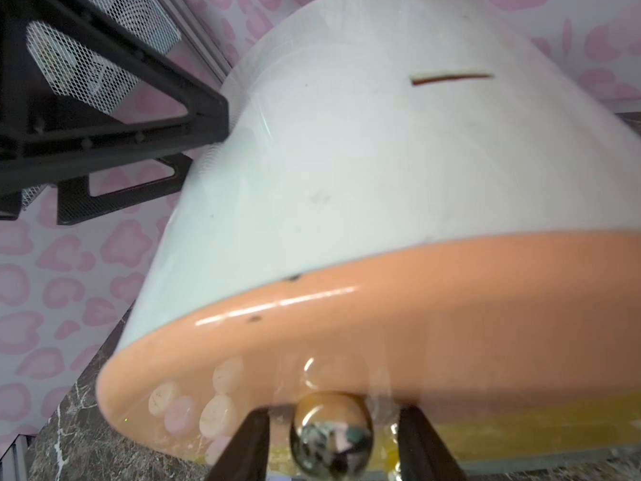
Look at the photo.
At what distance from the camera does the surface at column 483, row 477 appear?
From where the picture was taken, the surface at column 483, row 477 is about 22.4 cm away.
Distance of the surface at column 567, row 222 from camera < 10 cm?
yes
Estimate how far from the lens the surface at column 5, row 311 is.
The distance from the camera to the surface at column 5, row 311 is 53.9 cm.
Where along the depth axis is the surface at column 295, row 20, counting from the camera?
The camera sees the surface at column 295, row 20 at a depth of 16.1 cm.
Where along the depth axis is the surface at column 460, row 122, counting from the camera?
The depth of the surface at column 460, row 122 is 7.5 cm.
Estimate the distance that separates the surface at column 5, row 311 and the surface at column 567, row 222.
The estimated distance from the surface at column 567, row 222 to the surface at column 5, row 311 is 74.9 cm.
